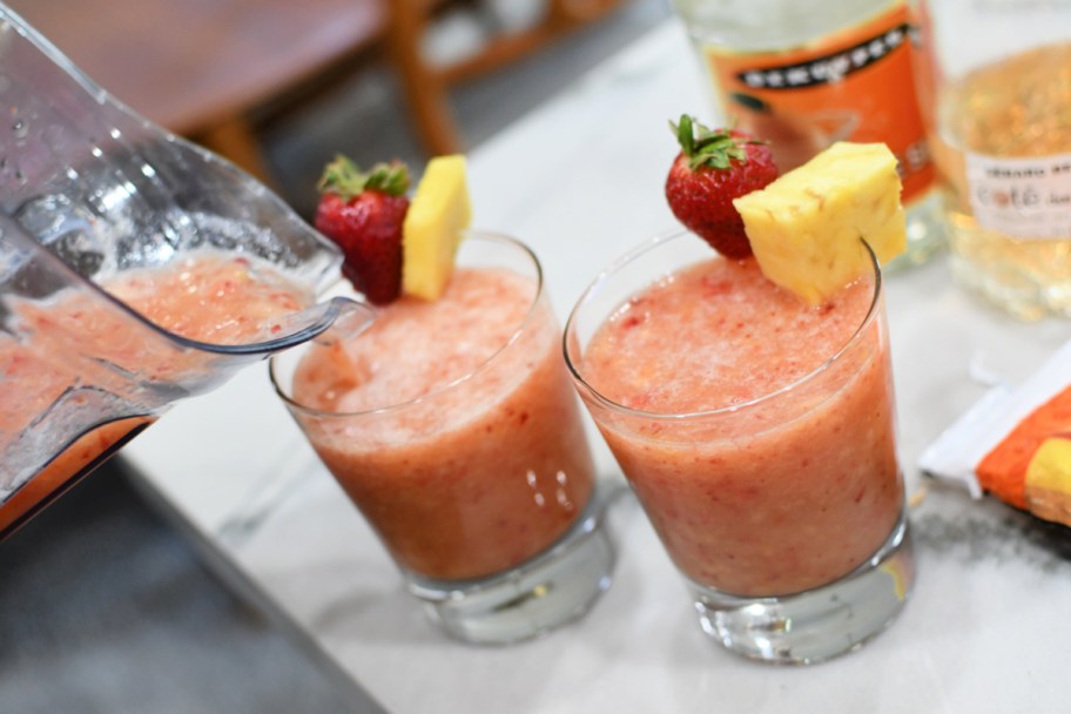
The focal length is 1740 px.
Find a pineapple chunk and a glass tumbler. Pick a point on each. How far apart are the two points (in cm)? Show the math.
Pineapple chunk: pixel (827, 220), depth ≈ 44.7 cm
Glass tumbler: pixel (755, 462), depth ≈ 44.9 cm
Gap in the image plane ≈ 6.5 cm
Depth gap = 44.9 − 44.7 = 0.2 cm
Total distance = √(gap in the image plane² + depth gap²) = √(6.5² + 0.2²) = 6.5 cm
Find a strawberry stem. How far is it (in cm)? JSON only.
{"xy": [709, 145], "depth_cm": 46.7}
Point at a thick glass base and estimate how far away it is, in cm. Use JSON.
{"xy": [815, 611], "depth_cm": 48.7}
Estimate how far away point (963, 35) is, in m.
0.626
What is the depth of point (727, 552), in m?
0.478
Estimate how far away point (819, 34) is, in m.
0.570
